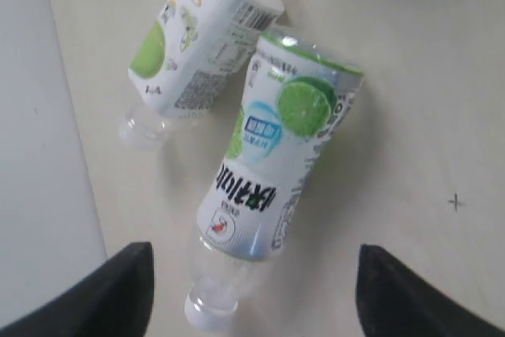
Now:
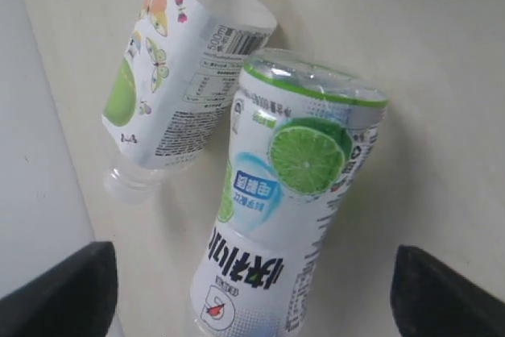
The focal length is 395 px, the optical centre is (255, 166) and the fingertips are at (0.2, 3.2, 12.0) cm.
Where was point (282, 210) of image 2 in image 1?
[280, 148]
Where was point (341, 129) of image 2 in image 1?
[331, 88]
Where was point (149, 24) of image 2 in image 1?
out of view
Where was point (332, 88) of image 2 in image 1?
[326, 57]
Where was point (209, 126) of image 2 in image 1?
[219, 89]
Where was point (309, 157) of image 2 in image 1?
[306, 107]
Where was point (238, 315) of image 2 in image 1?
[236, 232]
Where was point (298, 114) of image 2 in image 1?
[302, 73]
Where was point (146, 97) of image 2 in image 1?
[175, 56]
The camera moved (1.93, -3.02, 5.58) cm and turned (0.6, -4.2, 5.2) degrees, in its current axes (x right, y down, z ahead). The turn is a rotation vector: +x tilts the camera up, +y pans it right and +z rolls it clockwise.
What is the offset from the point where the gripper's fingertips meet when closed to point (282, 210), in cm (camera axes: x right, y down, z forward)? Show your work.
Same point in image 1: (280, 148)
Lens distortion: small
Without the rotation = (280, 148) rotated by (-0.6, 4.2, -5.2) degrees = (308, 148)
Parallax in y = 148 − 210 = -62 px
Pixels from centre = 148 − 166 = -18 px
Depth = (focal length × move down − pixels from centre × move ahead) ÷ parallax = (395 × (-3.02) − (-18) × 5.58) ÷ (-62) = (-1192.9 − (-100.44)) ÷ (-62) = -1092.46 ÷ (-62) = 17.6 cm
Right of the camera = (x − centre x) × depth ÷ focal length = (282 − 255) × 17.6 ÷ 395 = 1.2 cm
Down from the camera = (y − centre y) × depth ÷ focal length = (210 − 166) × 17.6 ÷ 395 = 2.0 cm
From the fingertips = (right, down, depth) − fingertips = (1.2, 2.0, 17.6) − (0.2, 3.2, 12.0) = (1.0, -1.2, 5.6) cm
Is that point where the fingertips would close? no
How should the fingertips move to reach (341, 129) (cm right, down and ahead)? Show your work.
Same point in image 1: (331, 88)
Lens distortion: small
Without the rotation = (331, 88) rotated by (-0.6, 4.2, -5.2) degrees = (354, 83)
Parallax in y = 83 − 129 = -46 px
Pixels from centre = 83 − 166 = -83 px
Depth = (focal length × move down − pixels from centre × move ahead) ÷ parallax = (395 × (-3.02) − (-83) × 5.58) ÷ (-46) = (-1192.9 − (-463.14)) ÷ (-46) = -729.76 ÷ (-46) = 15.9 cm
Right of the camera = (x − centre x) × depth ÷ focal length = (341 − 255) × 15.9 ÷ 395 = 3.5 cm
Down from the camera = (y − centre y) × depth ÷ focal length = (129 − 166) × 15.9 ÷ 395 = -1.5 cm
From the fingertips = (right, down, depth) − fingertips = (3.5, -1.5, 15.9) − (0.2, 3.2, 12.0) = (3.3, -4.7, 3.9) cm
Is that point where the fingertips would close? no
